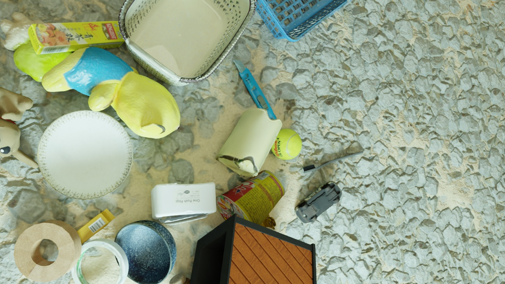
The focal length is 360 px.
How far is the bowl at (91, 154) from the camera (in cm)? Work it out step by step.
Edges: (37, 154), (133, 154)
Real size ≈ 16.4 cm
Size in the image = 133 - 37 = 96 px
Depth = focal length × real size / size in the image = 360 × 16.4 / 96 = 61.5 cm
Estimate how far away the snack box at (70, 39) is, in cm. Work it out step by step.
Edges: (29, 39), (120, 34)
Real size ≈ 15.6 cm
Size in the image = √((120 - 29)² + (39 - 34)²) = 91 px
Depth = focal length × real size / size in the image = 360 × 15.6 / 91 = 61.7 cm
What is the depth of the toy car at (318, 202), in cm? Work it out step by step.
Edges: (298, 218), (338, 187)
Real size ≈ 11.1 cm
Size in the image = √((338 - 298)² + (218 - 187)²) = 51 px
Depth = focal length × real size / size in the image = 360 × 11.1 / 51 = 78.4 cm
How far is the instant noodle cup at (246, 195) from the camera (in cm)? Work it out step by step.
Edges: (217, 196), (282, 196)
Real size ≈ 12.8 cm
Size in the image = 282 - 217 = 65 px
Depth = focal length × real size / size in the image = 360 × 12.8 / 65 = 70.9 cm
